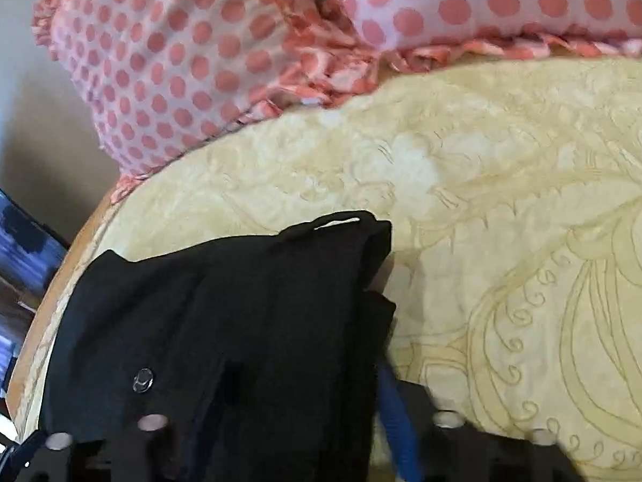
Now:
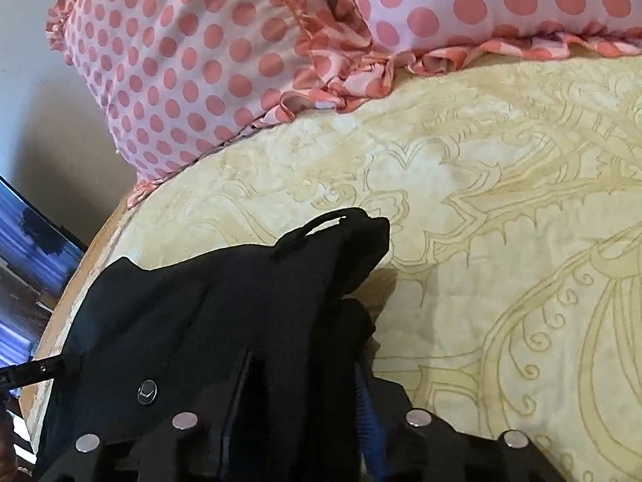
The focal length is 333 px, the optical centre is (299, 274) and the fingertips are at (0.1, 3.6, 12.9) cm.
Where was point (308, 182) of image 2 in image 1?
[296, 174]
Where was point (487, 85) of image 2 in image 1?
[469, 83]
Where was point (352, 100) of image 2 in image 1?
[338, 96]
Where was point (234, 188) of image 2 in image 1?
[221, 181]
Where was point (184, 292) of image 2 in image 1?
[175, 284]
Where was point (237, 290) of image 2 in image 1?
[233, 282]
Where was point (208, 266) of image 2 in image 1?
[199, 258]
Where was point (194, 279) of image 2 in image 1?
[185, 271]
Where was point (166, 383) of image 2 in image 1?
[162, 372]
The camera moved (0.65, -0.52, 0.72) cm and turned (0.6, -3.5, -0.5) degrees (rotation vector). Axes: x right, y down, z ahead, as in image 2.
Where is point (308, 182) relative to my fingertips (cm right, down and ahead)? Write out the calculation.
Same point in image 1: (296, 174)
Lens distortion: small
Corrected for the turn = (296, 174) rotated by (-0.6, 3.5, 0.5) degrees = (317, 178)
Disparity in x = 317 - 308 = 9 px, too small to triangulate
Depth ≈ 23.0 cm
Right of the camera ≈ 0.6 cm
Down from the camera ≈ -6.6 cm
Offset = (right, down, depth) - fingertips = (0.6, -6.6, 23.0) - (0.1, 3.6, 12.9) = (0.5, -10.2, 10.1) cm
Is that point where the fingertips would close? no
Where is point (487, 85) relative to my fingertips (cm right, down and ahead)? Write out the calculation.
Same point in image 1: (469, 83)
Lens distortion: too large to triangulate
Depth ≈ 17.7 cm
Right of the camera ≈ 13.1 cm
Down from the camera ≈ -13.2 cm
Offset = (right, down, depth) - fingertips = (13.1, -13.2, 17.7) - (0.1, 3.6, 12.9) = (13.0, -16.8, 4.8) cm
Is that point where the fingertips would close? no
